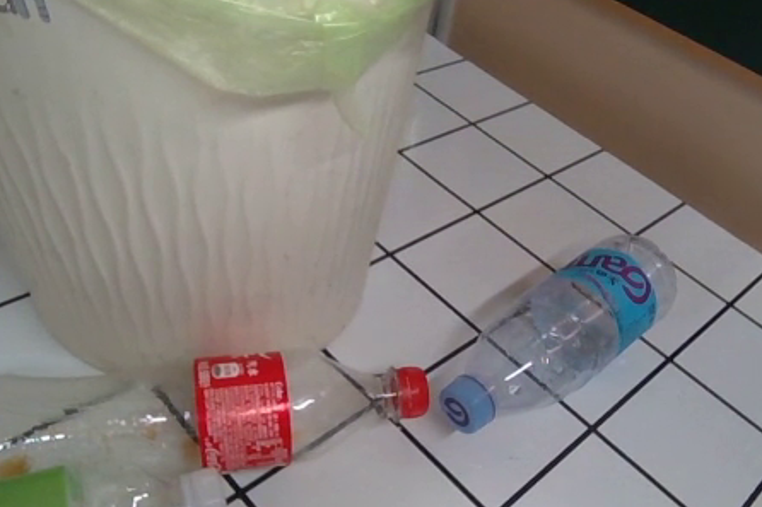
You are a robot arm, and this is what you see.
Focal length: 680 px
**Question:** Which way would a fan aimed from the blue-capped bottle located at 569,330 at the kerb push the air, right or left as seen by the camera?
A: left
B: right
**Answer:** B

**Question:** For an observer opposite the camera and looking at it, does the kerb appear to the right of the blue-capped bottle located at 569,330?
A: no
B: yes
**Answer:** A

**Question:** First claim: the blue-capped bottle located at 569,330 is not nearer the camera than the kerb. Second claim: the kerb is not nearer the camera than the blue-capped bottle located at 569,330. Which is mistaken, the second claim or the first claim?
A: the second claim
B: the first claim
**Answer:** B

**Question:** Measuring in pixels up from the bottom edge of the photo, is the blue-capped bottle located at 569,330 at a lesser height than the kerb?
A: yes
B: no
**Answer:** A

